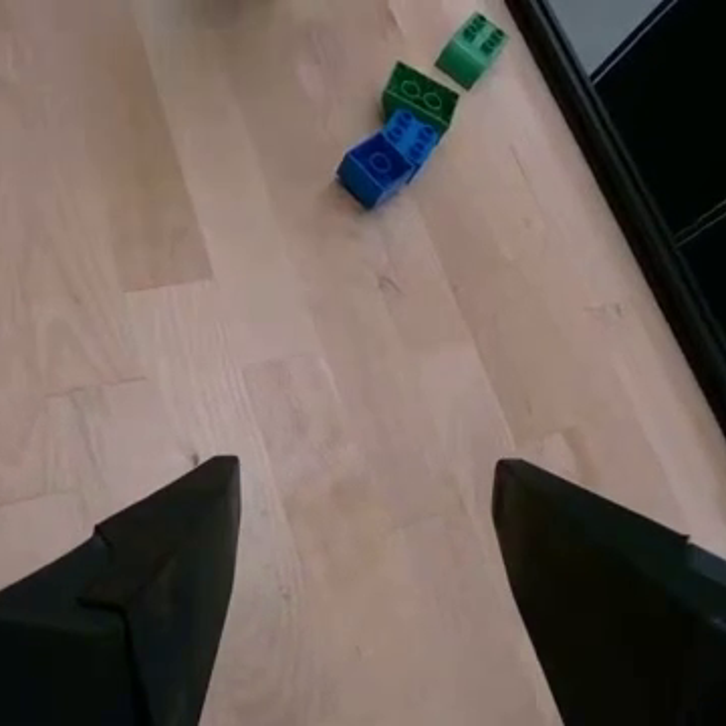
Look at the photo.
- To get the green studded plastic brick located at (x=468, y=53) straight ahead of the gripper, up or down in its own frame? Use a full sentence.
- In the gripper's own frame, pointing straight at the green studded plastic brick located at (x=468, y=53) requires the gripper to move up.
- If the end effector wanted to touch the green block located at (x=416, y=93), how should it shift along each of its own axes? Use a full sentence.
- The hand-frame displacement from the fingertips to the green block located at (x=416, y=93) is 5.4 cm right, 7.4 cm up and 35.8 cm forward.
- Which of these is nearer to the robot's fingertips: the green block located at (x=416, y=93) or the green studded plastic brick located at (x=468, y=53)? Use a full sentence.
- Between the green studded plastic brick located at (x=468, y=53) and the green block located at (x=416, y=93), the end-of-arm tool is nearest to the green block.
